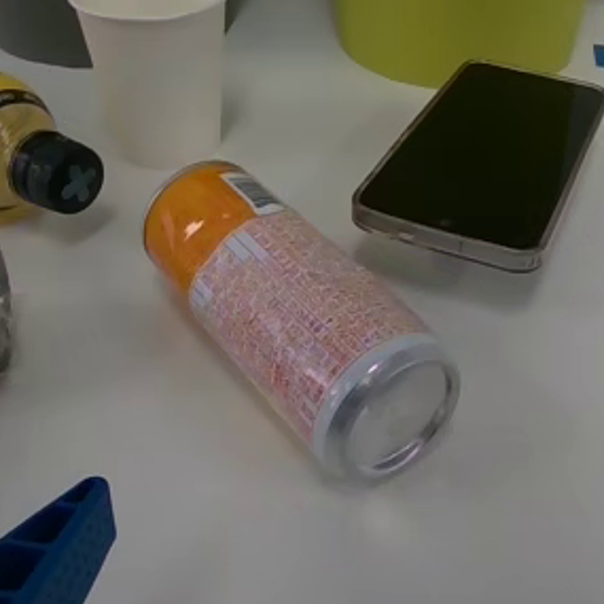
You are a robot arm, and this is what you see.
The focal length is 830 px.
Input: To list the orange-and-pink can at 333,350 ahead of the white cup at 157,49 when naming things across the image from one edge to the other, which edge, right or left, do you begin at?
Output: right
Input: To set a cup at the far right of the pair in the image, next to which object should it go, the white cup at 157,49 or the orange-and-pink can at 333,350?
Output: the orange-and-pink can
